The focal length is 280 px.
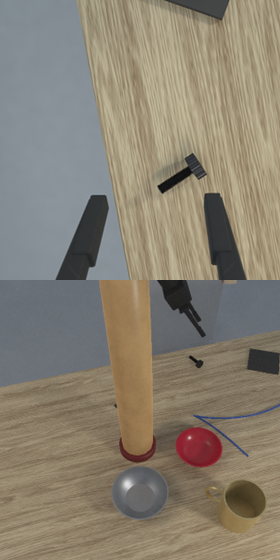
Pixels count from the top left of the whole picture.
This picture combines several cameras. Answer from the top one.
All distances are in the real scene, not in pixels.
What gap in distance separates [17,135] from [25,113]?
99 mm

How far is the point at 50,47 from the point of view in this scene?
3.947 ft

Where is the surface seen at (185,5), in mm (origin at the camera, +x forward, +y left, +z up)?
(254, -43, 125)

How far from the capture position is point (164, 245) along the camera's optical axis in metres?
0.270

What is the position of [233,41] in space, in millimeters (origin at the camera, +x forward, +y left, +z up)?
(252, -89, 93)

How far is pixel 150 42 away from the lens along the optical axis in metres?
0.266

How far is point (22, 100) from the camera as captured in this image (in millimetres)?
1233

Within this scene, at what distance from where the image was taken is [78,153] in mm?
1197

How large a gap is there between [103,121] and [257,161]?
0.155 m

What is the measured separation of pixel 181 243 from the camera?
267 millimetres

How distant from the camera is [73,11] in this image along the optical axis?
1179mm

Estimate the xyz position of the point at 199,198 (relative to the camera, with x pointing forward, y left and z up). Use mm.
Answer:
(262, -58, -58)

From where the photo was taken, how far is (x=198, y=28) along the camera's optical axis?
0.844ft

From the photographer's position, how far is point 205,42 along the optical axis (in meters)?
0.256

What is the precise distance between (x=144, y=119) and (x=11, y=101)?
112.4cm
